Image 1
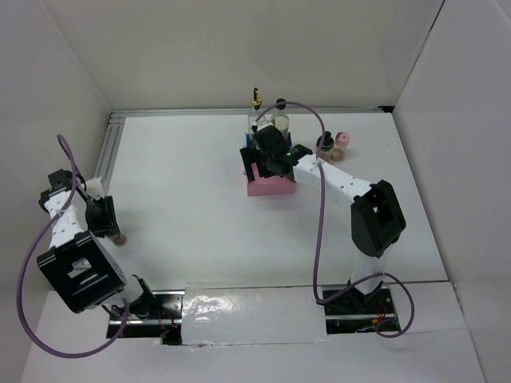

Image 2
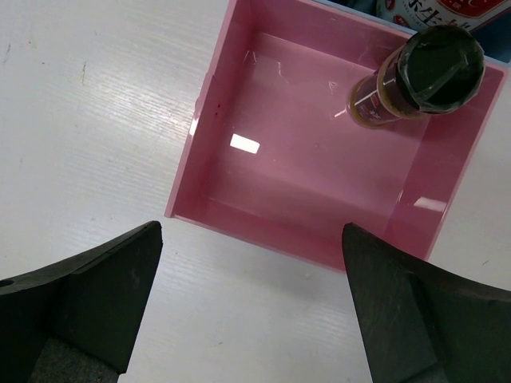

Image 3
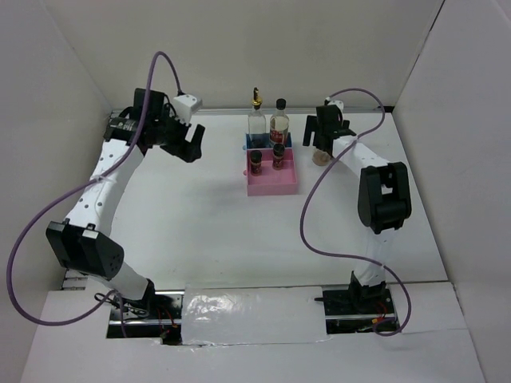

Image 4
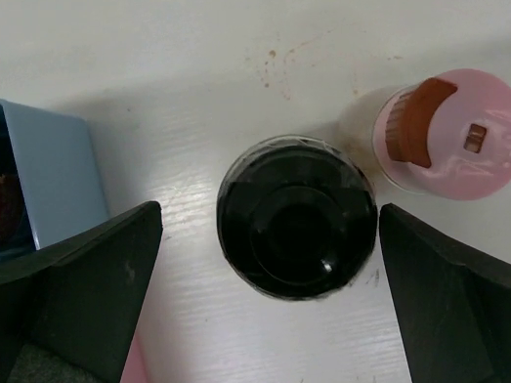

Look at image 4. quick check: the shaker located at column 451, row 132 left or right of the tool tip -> right
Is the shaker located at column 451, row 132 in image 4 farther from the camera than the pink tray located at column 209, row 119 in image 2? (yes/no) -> no
